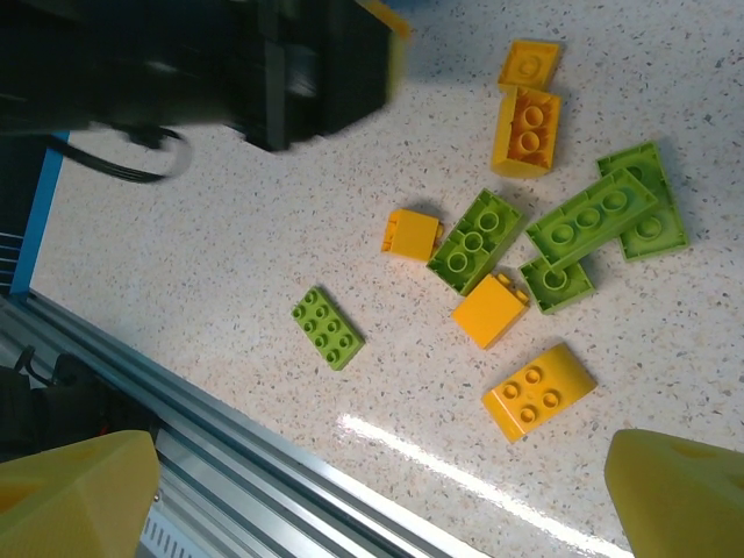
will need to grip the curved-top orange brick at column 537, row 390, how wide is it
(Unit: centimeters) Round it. 3
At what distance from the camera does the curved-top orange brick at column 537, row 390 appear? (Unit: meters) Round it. 0.26
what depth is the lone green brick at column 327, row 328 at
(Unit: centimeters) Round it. 35
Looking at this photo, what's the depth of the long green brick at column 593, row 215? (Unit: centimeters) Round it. 26
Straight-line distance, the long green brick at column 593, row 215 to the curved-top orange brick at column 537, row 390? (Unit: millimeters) 105
